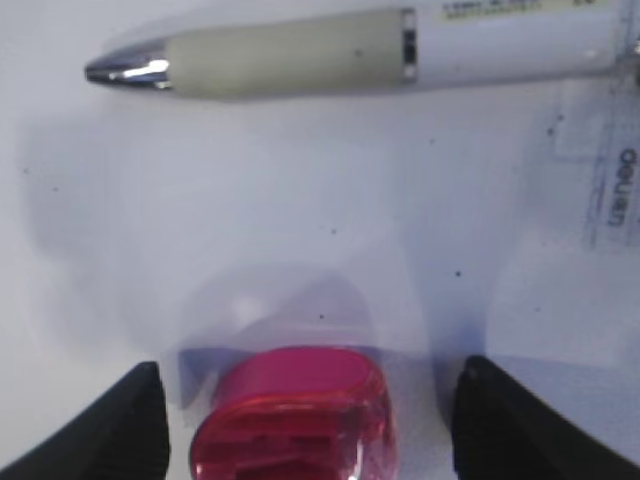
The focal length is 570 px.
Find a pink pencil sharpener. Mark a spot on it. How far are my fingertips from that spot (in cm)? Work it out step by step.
Where the fingertips would meet: at (307, 375), depth ≈ 12.1 cm
Pink pencil sharpener: at (295, 448), depth ≈ 11.0 cm
Forward = object depth - fingertip depth = 11.0 - 12.1 = -1.1 cm
Right of the fingertips ≈ -0.2 cm
Down from the fingertips ≈ 1.2 cm
Total distance = sqrt(forward^2 + right^2 + down^2) = sqrt((-1.1)^2 + (-0.2)^2 + 1.2^2) = 1.6 cm
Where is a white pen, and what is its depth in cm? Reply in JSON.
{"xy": [380, 52], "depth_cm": 8.9}
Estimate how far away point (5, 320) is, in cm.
12.8
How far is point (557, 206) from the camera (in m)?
0.104
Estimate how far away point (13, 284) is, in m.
0.124
